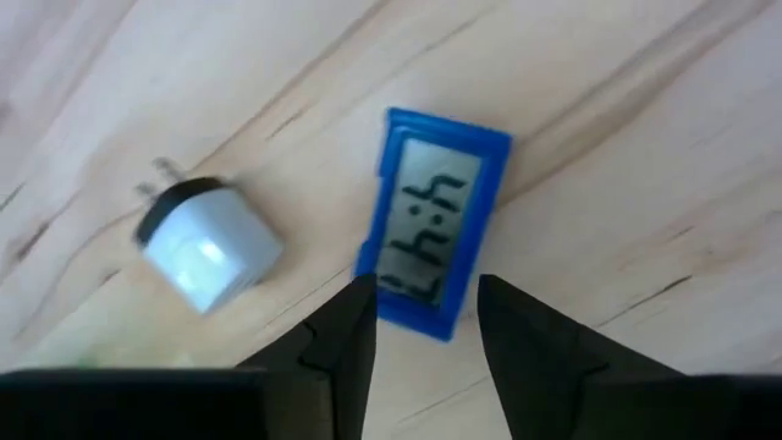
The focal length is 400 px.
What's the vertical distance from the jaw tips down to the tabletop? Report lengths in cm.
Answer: 2.1 cm.
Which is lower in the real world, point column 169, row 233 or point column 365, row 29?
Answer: Point column 365, row 29.
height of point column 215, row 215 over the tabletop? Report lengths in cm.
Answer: 2.1 cm.
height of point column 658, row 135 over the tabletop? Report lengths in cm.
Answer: 0.0 cm.
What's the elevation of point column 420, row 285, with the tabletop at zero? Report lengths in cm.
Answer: 1.5 cm.
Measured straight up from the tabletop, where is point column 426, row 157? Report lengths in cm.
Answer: 1.5 cm.
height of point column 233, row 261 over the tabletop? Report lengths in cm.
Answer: 2.4 cm.
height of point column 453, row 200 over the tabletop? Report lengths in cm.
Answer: 1.5 cm.
